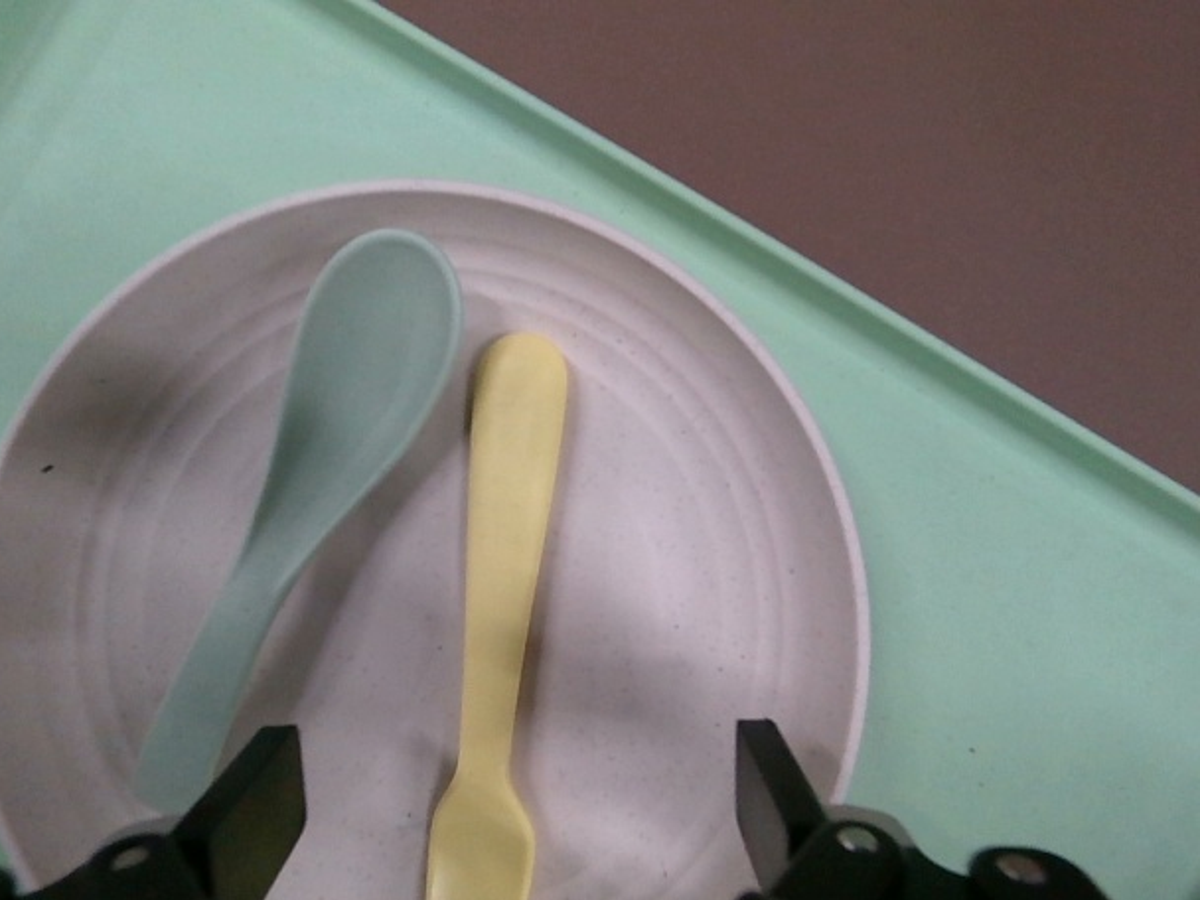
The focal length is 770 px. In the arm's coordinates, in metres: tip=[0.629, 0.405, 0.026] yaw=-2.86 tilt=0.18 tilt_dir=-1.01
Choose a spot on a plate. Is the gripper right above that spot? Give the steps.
Plate: at (727, 533)
Where the gripper would land: (532, 728)
Gap right in the image ~ 0.048 m
Gap up in the image ~ 0.047 m
Image right, in the arm's axes = (cos(yaw), sin(yaw)) = (cos(-2.86), sin(-2.86)) = (-0.961, -0.278)
Image up, in the arm's axes = (-sin(yaw), cos(yaw)) = (0.278, -0.961)
Move = gap right * image right + gap up * image up = 0.048 * (-0.961, -0.278) + 0.047 * (0.278, -0.961) = (-0.033, -0.059) m
Goal = tip + move = (0.629, 0.405) + (-0.033, -0.059) = (0.596, 0.346) m
Length of the move = sqrt((-0.033)**2 + (-0.059)**2) = 0.068 m
Lined up (within 0.02 m)? 0.068 >= 0.02, so no
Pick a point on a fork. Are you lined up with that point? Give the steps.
Fork: at (510, 573)
Where the gripper would land: (532, 728)
Gap right in the image ~ -0.004 m
Gap up in the image ~ 0.038 m
Image right, in the arm's axes = (cos(yaw), sin(yaw)) = (cos(-2.86), sin(-2.86)) = (-0.961, -0.278)
Image up, in the arm's axes = (-sin(yaw), cos(yaw)) = (0.278, -0.961)
Move = gap right * image right + gap up * image up = -0.004 * (-0.961, -0.278) + 0.038 * (0.278, -0.961) = (0.014, -0.035) m
Goal = tip + move = (0.629, 0.405) + (0.014, -0.035) = (0.643, 0.370) m
Length of the move = sqrt(0.014**2 + (-0.035)**2) = 0.038 m
Lined up (within 0.02 m)? 0.038 >= 0.02, so no
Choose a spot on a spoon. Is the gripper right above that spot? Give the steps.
Spoon: at (322, 484)
Where the gripper would land: (532, 728)
Gap right in the image ~ -0.045 m
Gap up in the image ~ 0.059 m
Image right, in the arm's axes = (cos(yaw), sin(yaw)) = (cos(-2.86), sin(-2.86)) = (-0.961, -0.278)
Image up, in the arm's axes = (-sin(yaw), cos(yaw)) = (0.278, -0.961)
Move = gap right * image right + gap up * image up = -0.045 * (-0.961, -0.278) + 0.059 * (0.278, -0.961) = (0.060, -0.044) m
Goal = tip + move = (0.629, 0.405) + (0.060, -0.044) = (0.689, 0.361) m
Length of the move = sqrt(0.060**2 + (-0.044)**2) = 0.074 m
Lined up (within 0.02 m)? 0.074 >= 0.02, so no
